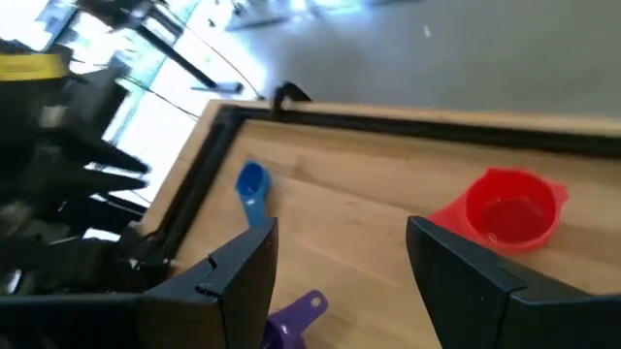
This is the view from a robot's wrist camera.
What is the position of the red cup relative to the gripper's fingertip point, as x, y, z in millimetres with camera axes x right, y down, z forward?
179, 21, 209

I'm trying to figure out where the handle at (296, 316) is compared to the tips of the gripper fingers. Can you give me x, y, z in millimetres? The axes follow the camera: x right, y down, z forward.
-32, 138, 239

